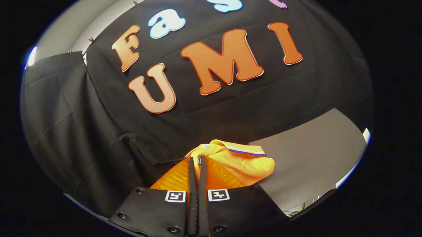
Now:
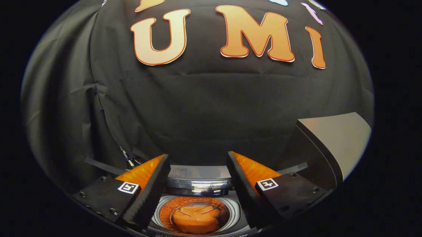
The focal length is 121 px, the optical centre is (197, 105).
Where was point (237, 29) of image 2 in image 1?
[205, 68]
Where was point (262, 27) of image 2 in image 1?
[224, 55]
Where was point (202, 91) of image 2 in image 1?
[201, 121]
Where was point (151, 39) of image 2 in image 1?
[149, 94]
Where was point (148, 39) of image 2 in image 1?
[147, 95]
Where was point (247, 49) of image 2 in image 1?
[218, 82]
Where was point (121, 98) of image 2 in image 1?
[148, 137]
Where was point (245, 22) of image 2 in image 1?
[208, 58]
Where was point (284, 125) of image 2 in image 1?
[276, 125]
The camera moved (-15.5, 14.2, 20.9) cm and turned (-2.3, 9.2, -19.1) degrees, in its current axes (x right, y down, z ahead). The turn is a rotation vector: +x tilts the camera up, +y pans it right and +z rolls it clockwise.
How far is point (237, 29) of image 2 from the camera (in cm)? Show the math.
In image 1: (205, 68)
Lens distortion: too large to triangulate
Depth ≈ 40.1 cm
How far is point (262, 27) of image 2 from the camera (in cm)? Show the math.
In image 1: (224, 55)
Lens distortion: too large to triangulate
Depth ≈ 37.0 cm
